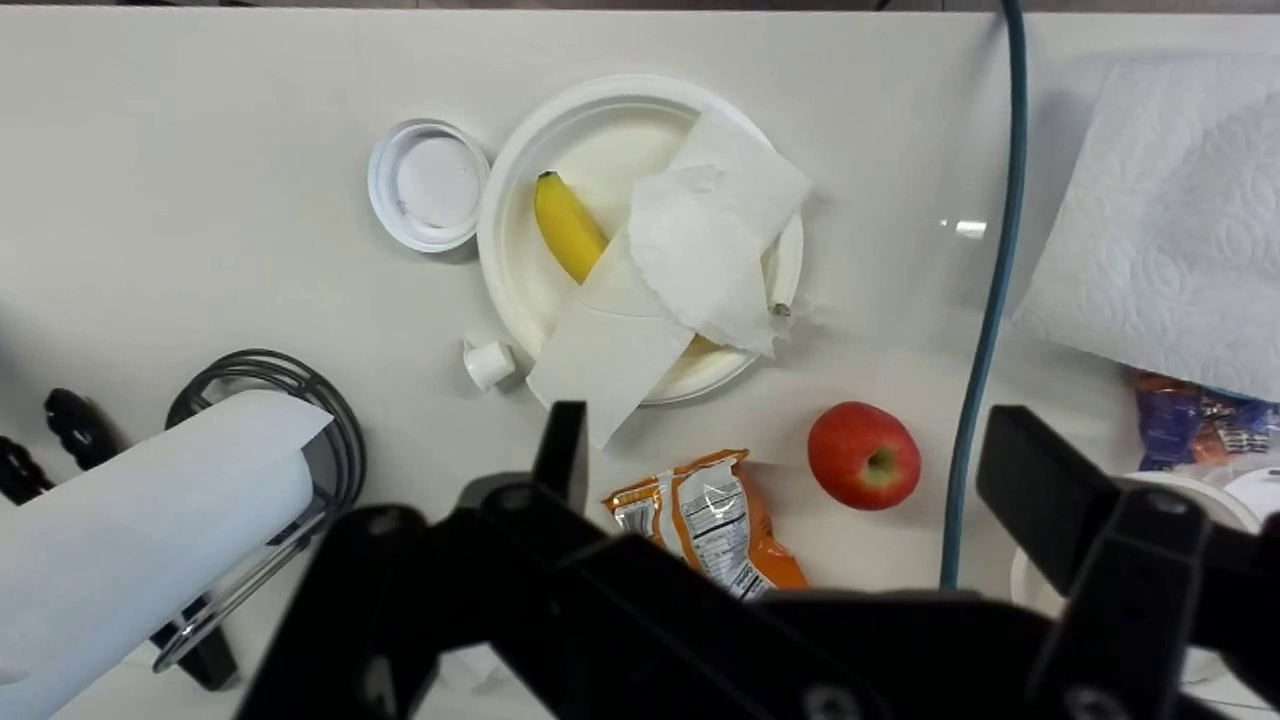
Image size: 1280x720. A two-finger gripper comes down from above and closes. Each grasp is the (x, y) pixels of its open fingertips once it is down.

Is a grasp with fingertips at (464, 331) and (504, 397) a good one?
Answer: Yes

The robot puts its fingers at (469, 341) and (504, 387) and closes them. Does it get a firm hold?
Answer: Yes

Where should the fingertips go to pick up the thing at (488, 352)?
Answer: [[477, 324], [512, 395]]

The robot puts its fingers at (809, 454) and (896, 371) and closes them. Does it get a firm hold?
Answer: No

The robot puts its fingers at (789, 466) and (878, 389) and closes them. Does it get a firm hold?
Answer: No

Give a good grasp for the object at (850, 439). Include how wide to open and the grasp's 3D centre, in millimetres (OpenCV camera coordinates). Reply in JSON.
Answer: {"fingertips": [[796, 469], [930, 438]], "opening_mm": 90, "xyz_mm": [147, 62, 497]}

